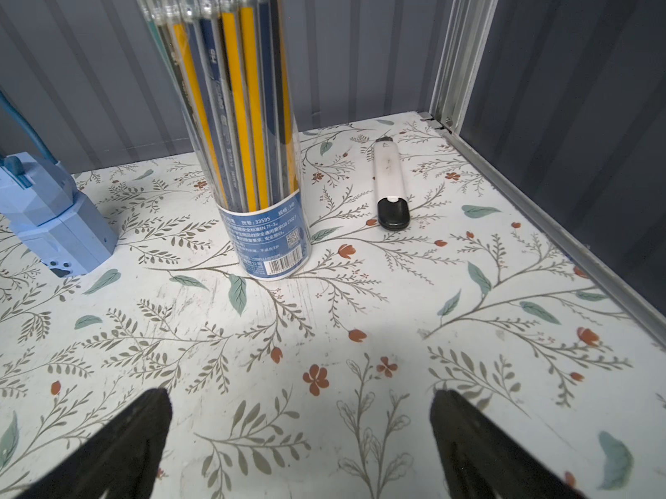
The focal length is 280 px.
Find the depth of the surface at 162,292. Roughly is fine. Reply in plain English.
It's about 228 millimeters away.
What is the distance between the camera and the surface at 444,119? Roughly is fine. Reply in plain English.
Approximately 465 millimeters.
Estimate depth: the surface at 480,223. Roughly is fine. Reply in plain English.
273 millimeters.
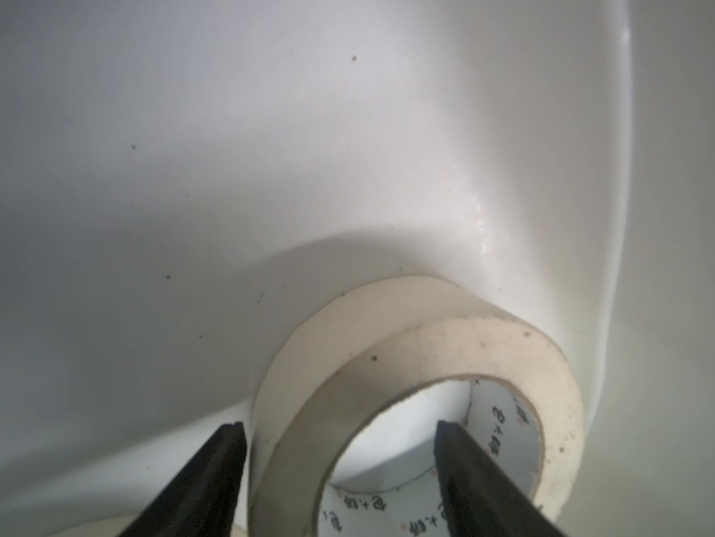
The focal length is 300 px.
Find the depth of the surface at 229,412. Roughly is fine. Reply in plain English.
It's about 107 millimeters away.
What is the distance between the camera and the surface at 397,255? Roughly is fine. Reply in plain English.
Approximately 107 millimeters.
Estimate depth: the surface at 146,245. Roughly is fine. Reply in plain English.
85 millimeters.
